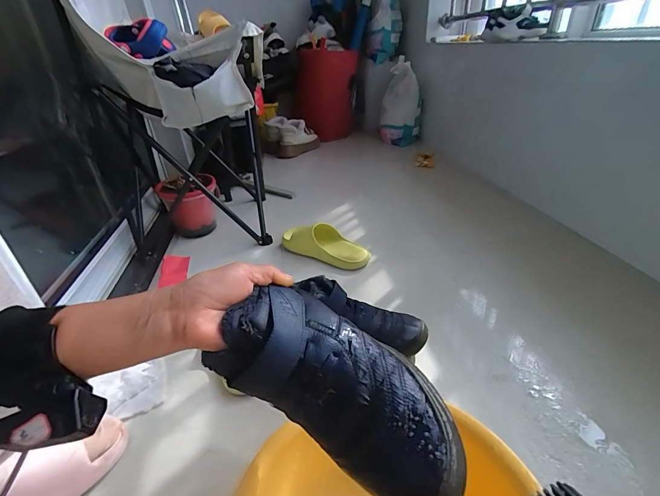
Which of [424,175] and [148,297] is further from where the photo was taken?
[424,175]

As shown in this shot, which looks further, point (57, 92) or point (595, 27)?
point (595, 27)

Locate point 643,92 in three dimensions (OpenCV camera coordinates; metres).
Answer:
(0.904, -0.447, 0.990)

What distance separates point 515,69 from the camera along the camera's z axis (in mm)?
1199

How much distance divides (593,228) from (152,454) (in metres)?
1.692

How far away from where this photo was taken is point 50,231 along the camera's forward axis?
37.31 inches

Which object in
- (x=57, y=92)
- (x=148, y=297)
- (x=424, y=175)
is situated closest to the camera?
(x=148, y=297)

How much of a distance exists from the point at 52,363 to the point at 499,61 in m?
1.452

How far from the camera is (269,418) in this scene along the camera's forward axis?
0.532 metres

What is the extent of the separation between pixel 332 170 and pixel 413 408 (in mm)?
1593

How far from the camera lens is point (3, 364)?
0.250 meters

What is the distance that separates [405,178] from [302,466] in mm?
1330

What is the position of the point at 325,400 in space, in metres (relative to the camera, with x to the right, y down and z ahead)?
(-0.004, 0.126, 0.283)

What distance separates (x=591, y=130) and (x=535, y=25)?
0.419m

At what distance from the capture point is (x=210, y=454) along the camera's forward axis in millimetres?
492

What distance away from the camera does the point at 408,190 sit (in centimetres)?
145.5

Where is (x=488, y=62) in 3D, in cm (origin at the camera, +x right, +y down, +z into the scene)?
(58.6, -68.7, 127.3)

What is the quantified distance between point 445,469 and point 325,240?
734 mm

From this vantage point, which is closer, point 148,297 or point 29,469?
point 148,297

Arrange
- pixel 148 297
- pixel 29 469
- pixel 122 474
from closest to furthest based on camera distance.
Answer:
pixel 148 297
pixel 29 469
pixel 122 474

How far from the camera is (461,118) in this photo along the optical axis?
5.438ft

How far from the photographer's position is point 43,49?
744mm

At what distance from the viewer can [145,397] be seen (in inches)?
22.67
